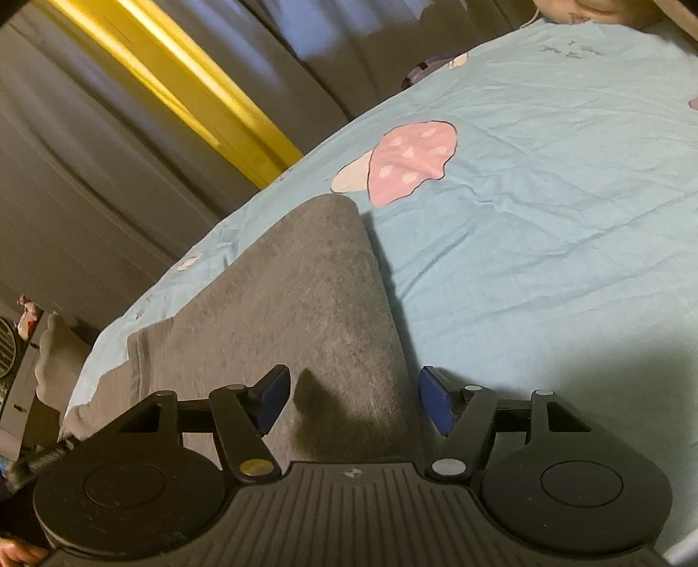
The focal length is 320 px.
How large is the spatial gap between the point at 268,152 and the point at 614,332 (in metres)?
1.180

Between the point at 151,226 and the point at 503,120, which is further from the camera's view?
the point at 151,226

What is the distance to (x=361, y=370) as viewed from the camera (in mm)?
138

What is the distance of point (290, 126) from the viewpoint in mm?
995

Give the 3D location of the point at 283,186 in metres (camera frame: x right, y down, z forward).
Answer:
(-0.109, -0.165, 0.454)

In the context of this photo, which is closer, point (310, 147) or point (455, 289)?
point (455, 289)

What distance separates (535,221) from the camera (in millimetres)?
186

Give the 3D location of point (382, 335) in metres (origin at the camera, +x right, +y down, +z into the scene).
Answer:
(0.012, 0.017, 0.150)

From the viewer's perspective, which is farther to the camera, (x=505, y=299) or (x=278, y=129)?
(x=278, y=129)

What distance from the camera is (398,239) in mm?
241

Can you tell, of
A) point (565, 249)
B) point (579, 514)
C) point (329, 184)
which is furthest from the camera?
point (329, 184)

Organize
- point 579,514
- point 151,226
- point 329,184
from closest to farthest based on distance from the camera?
1. point 579,514
2. point 329,184
3. point 151,226

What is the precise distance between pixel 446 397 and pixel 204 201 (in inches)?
50.27

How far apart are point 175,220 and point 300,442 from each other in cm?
127.3

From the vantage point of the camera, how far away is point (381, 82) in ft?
3.238

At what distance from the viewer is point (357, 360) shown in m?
0.141

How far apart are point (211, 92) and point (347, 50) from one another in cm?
49.4

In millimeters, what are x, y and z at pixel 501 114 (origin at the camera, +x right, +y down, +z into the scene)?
(141, -180, 260)

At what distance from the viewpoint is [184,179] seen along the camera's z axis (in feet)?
3.476

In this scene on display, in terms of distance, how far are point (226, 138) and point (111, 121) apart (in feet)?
1.593

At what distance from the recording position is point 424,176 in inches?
10.50

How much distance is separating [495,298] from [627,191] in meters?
0.124

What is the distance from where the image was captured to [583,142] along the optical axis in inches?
7.42
